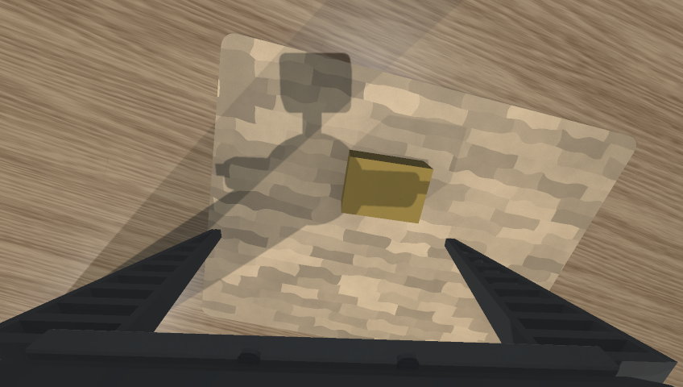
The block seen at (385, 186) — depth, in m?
About 0.224 metres
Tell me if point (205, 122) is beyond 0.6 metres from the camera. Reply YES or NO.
NO
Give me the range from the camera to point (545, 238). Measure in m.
About 0.273 metres
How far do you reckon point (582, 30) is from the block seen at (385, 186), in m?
About 0.195 metres
